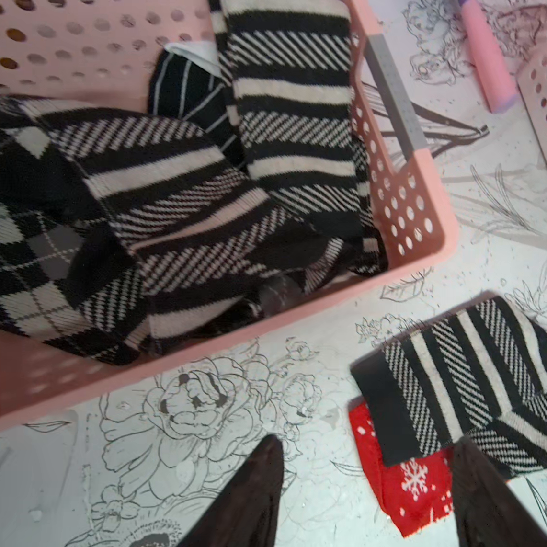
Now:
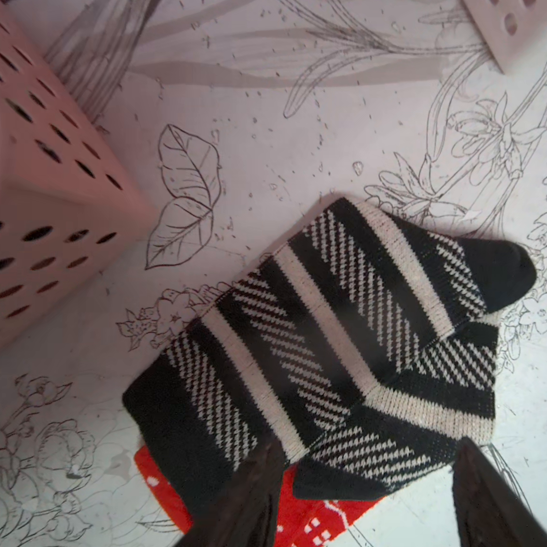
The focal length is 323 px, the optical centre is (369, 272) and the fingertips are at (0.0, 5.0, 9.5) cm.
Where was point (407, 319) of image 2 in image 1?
[529, 374]
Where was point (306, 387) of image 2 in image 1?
[467, 397]
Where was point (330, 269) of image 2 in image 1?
[489, 332]
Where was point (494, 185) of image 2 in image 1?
out of view
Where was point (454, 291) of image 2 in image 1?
out of view
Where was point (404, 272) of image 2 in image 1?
[528, 347]
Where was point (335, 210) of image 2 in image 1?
[496, 301]
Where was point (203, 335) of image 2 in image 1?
[409, 347]
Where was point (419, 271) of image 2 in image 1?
[536, 350]
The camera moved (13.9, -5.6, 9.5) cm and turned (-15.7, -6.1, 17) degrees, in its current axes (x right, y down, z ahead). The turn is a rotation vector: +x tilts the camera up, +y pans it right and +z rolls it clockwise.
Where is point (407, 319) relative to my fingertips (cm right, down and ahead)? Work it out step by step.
Match in image 1: (529, 374)
Lens distortion: small
Without the rotation = (529, 374) rotated by (15.7, 6.1, -17) degrees = (580, 230)
Disparity in x = 580 - 407 = 173 px
Pixels from centre = 580 - 369 = 211 px
Depth = (focal length · move right - pixels from centre · move ahead) / disparity = (323 · 13.9 - 211 · 9.5) / 173 = (4489.7 - 2004.5) / 173 = 2485.2 / 173 = 14.4 cm
Right of the camera = (x - centre x) · depth / focal length = (407 - 369) · 14.4 / 323 = 1.7 cm
Down from the camera = (y - centre y) · depth / focal length = (319 - 272) · 14.4 / 323 = 2.1 cm
Offset = (right, down, depth) - fingertips = (1.7, 2.1, 14.4) - (0.0, 5.0, 9.5) = (1.7, -2.9, 4.9) cm
Would closing now pinch that exact spot? no
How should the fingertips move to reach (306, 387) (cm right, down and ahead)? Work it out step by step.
Match in image 1: (467, 397)
Lens distortion: small
Without the rotation = (467, 397) rotated by (15.7, 6.1, -17) degrees = (519, 269)
Disparity in x = 519 - 306 = 213 px
Pixels from centre = 519 - 369 = 150 px
Depth = (focal length · move right - pixels from centre · move ahead) / disparity = (323 · 13.9 - 150 · 9.5) / 213 = (4489.7 - 1425) / 213 = 3064.7 / 213 = 14.4 cm
Right of the camera ≈ -2.8 cm
Down from the camera ≈ 4.8 cm
Offset = (right, down, depth) - fingertips = (-2.8, 4.8, 14.4) - (0.0, 5.0, 9.5) = (-2.8, -0.2, 4.9) cm
Would closing now pinch that exact spot? no
